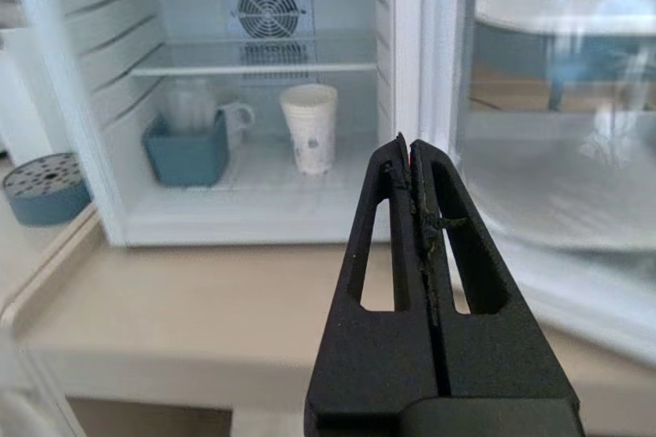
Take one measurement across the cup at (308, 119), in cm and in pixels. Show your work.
Real span ≈ 11.7 cm
Endpoints: (308, 84), (308, 174)
Apparent span = 174 − 84 = 90 px
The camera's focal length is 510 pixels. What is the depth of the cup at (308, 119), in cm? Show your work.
Depth = focal length × real span / apparent span = 510 × 11.7 / 90 = 66.3 cm
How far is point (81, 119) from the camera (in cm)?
54.1
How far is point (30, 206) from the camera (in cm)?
68.0
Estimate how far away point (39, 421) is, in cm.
79.0
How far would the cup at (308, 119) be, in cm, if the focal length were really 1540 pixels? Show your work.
Depth = focal length × real span / apparent span = 1540 × 11.7 / 90 = 200.2 cm
